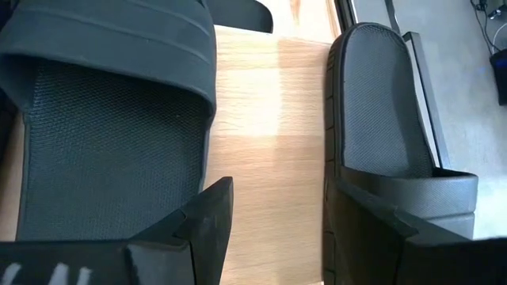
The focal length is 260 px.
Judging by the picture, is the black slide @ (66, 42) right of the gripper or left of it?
Left.

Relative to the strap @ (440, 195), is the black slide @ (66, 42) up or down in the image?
Up.

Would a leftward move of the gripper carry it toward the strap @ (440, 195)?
Nope.

